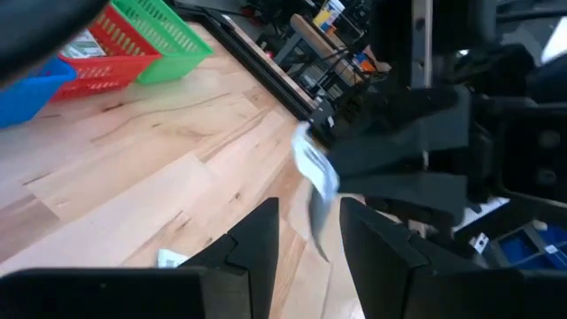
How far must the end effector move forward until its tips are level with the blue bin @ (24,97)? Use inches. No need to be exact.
4

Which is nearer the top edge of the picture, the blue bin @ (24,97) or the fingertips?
the blue bin @ (24,97)

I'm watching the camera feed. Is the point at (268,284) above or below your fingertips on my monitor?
below

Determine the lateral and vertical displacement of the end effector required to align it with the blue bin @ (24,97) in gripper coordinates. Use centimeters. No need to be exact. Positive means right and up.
[-18, 3]

